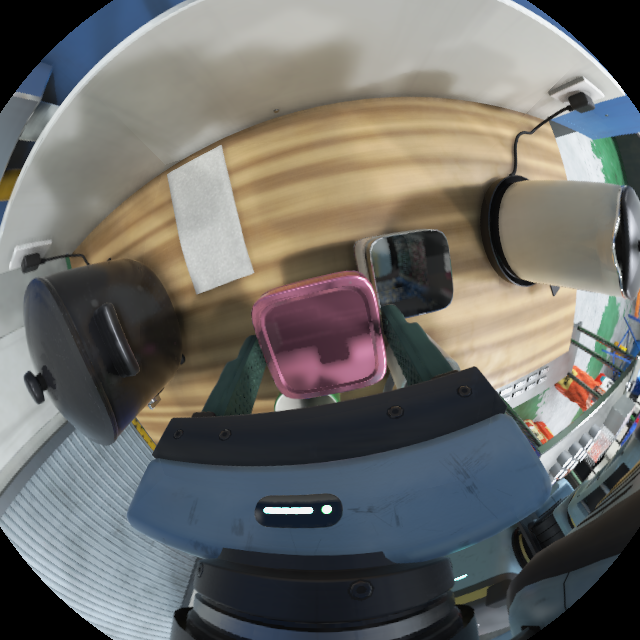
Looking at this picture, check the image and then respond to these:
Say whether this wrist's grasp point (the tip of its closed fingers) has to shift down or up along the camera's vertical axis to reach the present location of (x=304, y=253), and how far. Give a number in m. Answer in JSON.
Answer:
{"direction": "up", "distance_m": 0.095}

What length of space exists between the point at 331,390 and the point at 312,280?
0.073 m

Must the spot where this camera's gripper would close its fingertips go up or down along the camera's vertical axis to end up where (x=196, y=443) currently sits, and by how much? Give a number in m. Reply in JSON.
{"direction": "down", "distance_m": 0.030}

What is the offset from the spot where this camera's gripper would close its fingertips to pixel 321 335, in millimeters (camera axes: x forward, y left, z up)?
(-15, 0, 0)

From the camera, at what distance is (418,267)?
0.259 m

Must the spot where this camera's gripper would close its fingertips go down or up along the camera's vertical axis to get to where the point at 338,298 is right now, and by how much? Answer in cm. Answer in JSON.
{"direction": "up", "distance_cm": 2.1}

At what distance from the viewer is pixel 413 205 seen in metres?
0.261

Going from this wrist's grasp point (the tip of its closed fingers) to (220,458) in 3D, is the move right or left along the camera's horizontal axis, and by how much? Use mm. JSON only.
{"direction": "left", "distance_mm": 29}

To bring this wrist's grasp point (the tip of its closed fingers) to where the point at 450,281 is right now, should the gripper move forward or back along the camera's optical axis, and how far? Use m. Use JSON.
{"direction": "forward", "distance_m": 0.032}

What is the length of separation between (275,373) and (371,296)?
0.257ft

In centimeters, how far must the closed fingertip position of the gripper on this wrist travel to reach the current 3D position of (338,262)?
16.3

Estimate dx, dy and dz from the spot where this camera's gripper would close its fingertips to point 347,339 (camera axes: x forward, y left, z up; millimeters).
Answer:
(-15, -16, -3)

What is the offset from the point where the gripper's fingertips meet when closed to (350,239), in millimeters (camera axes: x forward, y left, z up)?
(128, -38, 112)

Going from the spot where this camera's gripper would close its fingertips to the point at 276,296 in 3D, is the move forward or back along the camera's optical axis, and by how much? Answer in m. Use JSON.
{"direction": "back", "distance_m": 0.023}

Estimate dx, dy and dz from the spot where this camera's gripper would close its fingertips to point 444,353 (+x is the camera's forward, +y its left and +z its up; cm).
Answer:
(8.3, -14.2, -3.0)

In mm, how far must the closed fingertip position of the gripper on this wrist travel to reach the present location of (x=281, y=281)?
169

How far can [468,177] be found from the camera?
239 millimetres

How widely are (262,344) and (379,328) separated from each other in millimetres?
72

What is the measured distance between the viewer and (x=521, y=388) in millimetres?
1062

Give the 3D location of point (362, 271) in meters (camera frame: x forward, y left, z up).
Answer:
(0.247, -0.047, 0.054)
